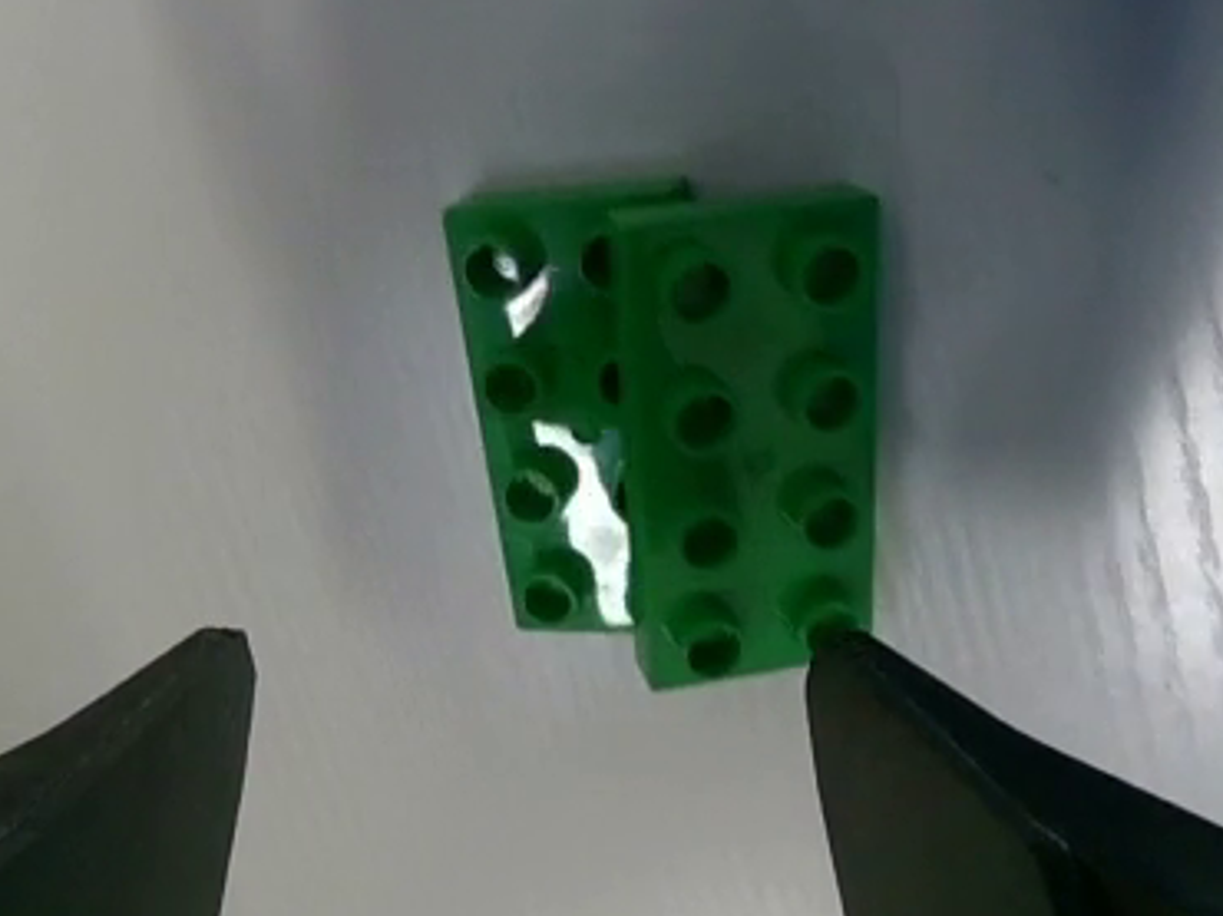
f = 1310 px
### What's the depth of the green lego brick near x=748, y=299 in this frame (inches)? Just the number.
6.1

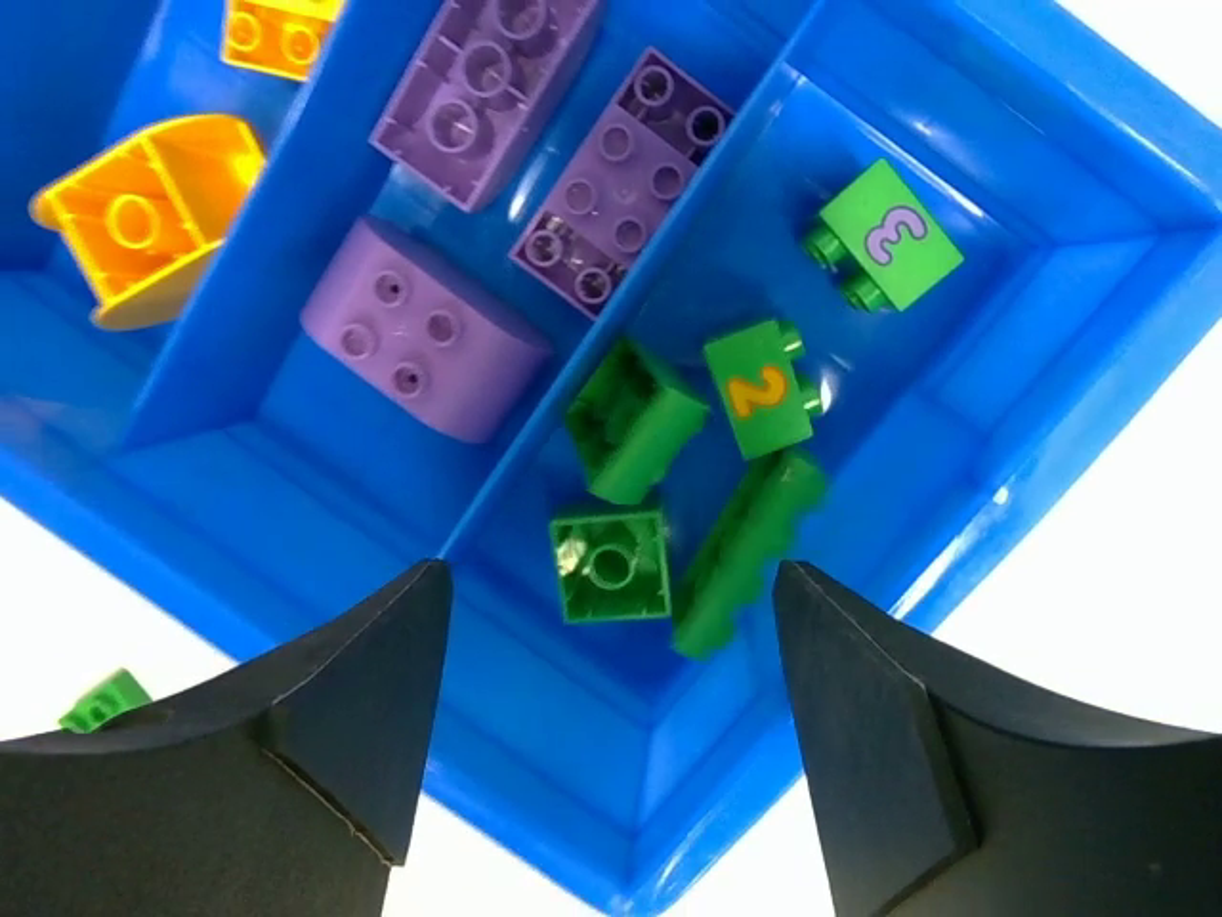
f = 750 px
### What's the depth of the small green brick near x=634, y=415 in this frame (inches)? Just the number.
7.9

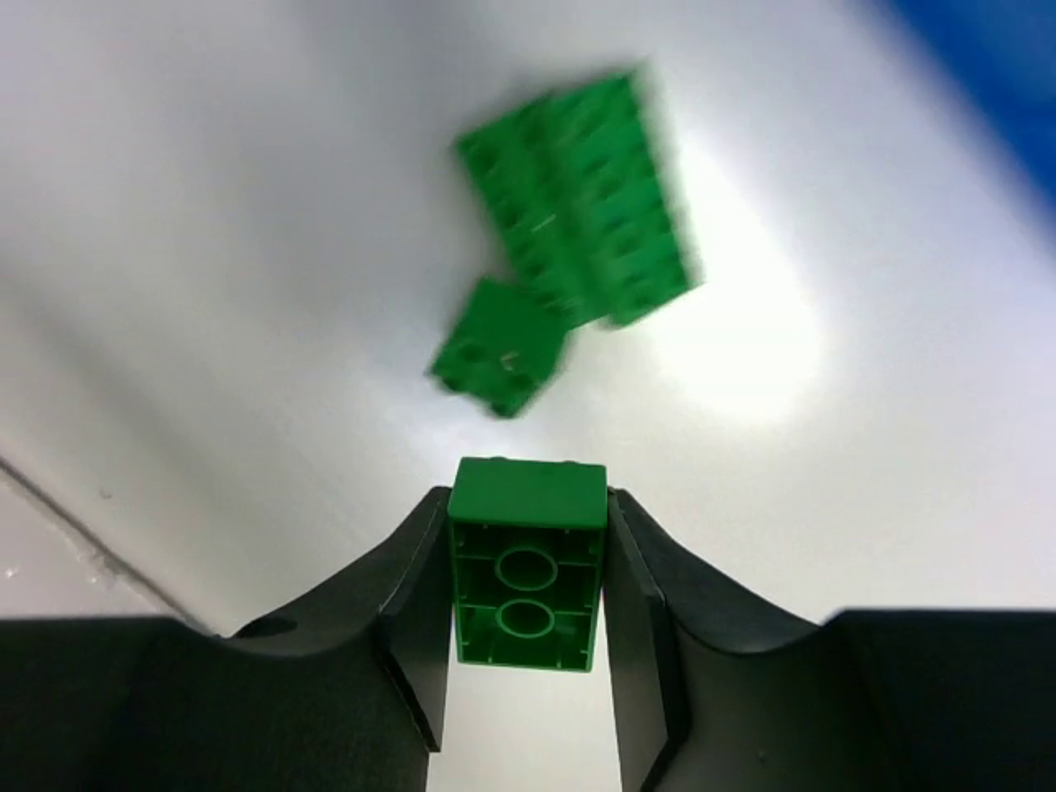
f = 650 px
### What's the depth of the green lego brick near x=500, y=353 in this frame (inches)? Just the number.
7.1

